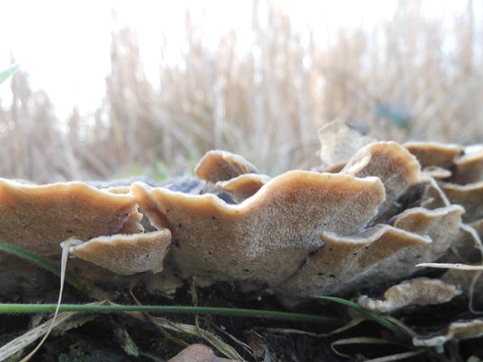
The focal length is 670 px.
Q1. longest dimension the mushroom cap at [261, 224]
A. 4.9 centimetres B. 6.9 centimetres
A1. A

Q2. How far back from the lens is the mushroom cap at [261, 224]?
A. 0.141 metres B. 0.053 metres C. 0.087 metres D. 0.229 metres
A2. A

